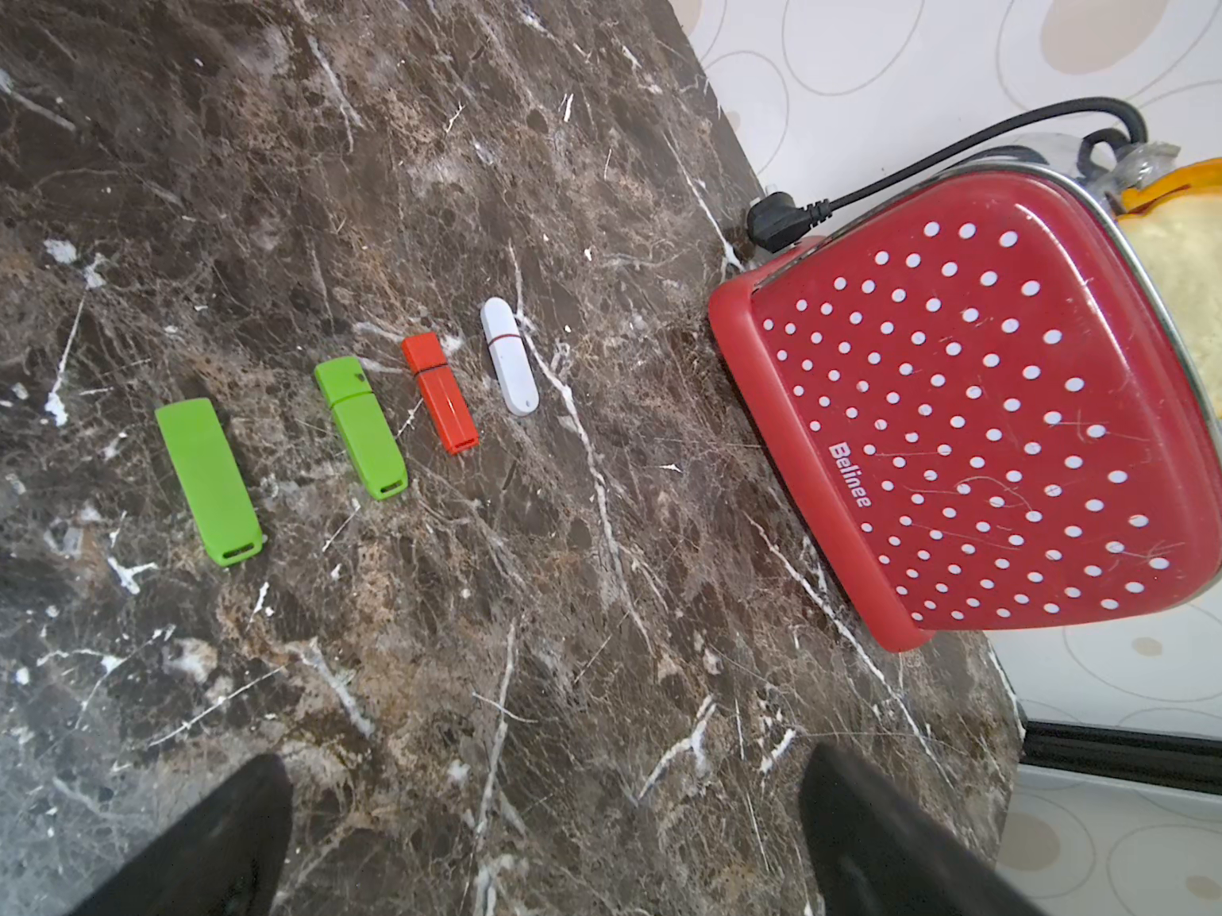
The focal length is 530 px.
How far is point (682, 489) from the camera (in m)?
0.33
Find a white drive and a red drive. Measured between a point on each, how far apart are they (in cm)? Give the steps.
White drive: at (510, 356), depth ~ 27.8 cm
Red drive: at (441, 405), depth ~ 25.1 cm
Offset across the image ~ 4.0 cm
Depth offset = 27.8 - 25.1 = 2.7 cm
Straight-line distance = sqrt(offset across the image**2 + depth offset**2) = sqrt(4.0**2 + 2.7**2) = 4.8 cm
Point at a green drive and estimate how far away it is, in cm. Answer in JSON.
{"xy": [212, 483], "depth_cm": 19.4}
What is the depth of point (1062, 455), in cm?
26.6
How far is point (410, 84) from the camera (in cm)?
29.4
